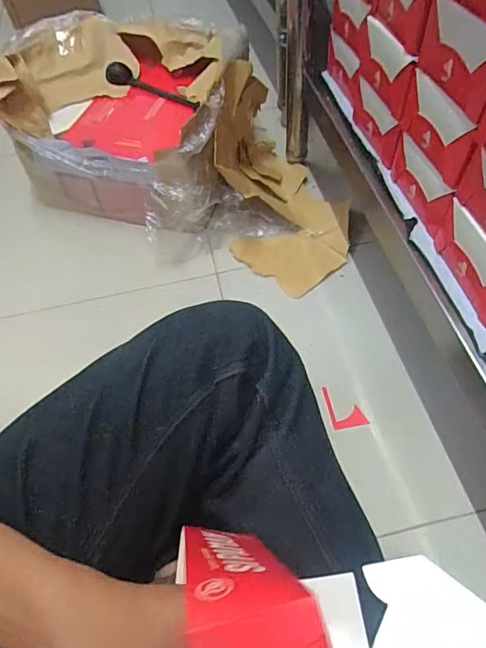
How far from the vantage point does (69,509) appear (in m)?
0.404

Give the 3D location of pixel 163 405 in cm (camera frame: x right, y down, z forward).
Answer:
(-7.1, 7.2, 41.6)

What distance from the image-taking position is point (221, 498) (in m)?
0.401

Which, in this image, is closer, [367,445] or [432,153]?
[432,153]

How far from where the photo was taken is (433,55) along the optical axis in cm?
40.2

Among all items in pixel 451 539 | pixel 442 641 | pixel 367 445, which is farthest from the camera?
pixel 367 445

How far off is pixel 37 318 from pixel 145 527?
0.390m

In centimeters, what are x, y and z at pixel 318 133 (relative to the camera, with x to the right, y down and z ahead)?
(12.5, -31.6, 77.4)

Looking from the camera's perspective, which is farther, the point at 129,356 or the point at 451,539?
the point at 451,539

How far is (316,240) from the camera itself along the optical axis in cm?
71.1

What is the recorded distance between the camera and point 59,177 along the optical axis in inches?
28.53

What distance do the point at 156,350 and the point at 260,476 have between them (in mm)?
143

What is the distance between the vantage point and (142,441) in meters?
0.415

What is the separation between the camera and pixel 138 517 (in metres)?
0.396

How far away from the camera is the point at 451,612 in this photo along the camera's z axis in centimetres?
35.1

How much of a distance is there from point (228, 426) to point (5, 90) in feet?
1.996

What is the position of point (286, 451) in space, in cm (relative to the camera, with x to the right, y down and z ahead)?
(3.8, 11.2, 40.8)

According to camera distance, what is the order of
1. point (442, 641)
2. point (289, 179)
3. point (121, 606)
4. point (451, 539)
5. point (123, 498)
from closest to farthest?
1. point (121, 606)
2. point (442, 641)
3. point (123, 498)
4. point (451, 539)
5. point (289, 179)

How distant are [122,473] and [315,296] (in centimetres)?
36.8

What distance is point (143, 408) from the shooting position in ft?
1.372

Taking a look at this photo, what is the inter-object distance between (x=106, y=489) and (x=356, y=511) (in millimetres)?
217

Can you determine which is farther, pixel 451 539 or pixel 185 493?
pixel 451 539

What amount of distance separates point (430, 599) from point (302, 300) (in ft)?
1.288
